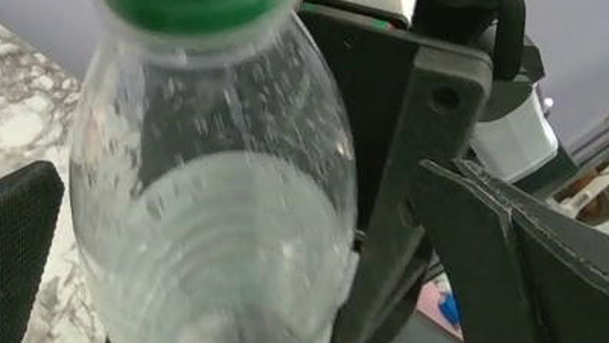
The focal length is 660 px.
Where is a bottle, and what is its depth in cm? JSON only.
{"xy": [210, 157], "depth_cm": 10.3}
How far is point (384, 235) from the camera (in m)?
0.185
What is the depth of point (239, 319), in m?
0.123
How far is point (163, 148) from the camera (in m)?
0.102
